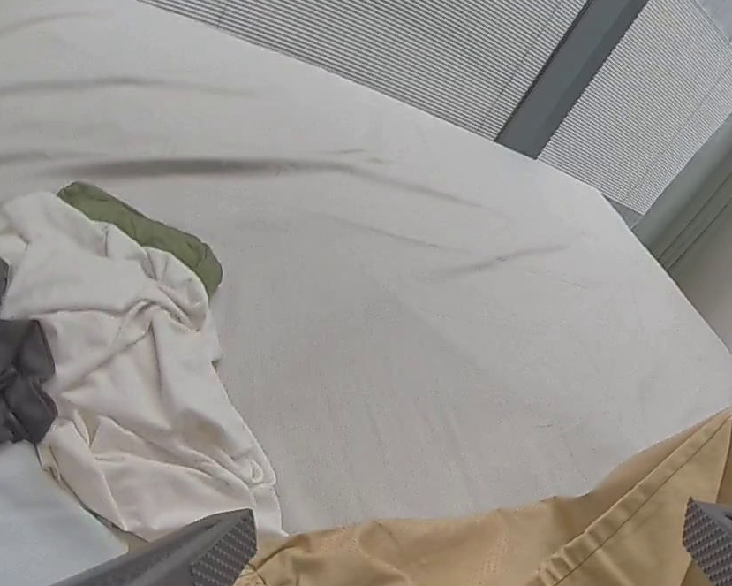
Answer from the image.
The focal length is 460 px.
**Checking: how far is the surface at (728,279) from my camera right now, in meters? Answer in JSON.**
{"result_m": 1.67}

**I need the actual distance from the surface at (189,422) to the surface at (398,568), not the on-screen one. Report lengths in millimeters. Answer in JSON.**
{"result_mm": 160}

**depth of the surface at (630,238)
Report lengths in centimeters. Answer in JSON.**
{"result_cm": 130}

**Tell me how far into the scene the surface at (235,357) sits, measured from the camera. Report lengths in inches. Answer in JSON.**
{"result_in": 16}

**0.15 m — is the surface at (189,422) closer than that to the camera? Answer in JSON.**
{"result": false}

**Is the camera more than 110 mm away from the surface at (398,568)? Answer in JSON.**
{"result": true}

